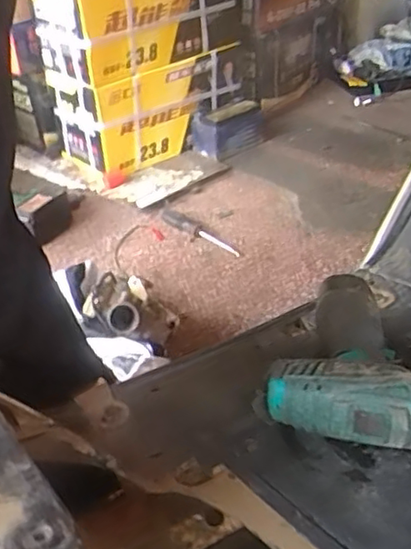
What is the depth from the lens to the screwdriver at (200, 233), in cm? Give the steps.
Opposite edges: (160, 212), (240, 252)
True span across the view: about 16.6 cm
Span in pixels = sqrt((240 - 160)^2 + (252 - 212)^2) = 89 px
Focal length: about 620 px
Distance = focal length * true span / span in pixels = 620 * 16.6 / 89 = 115.6 cm
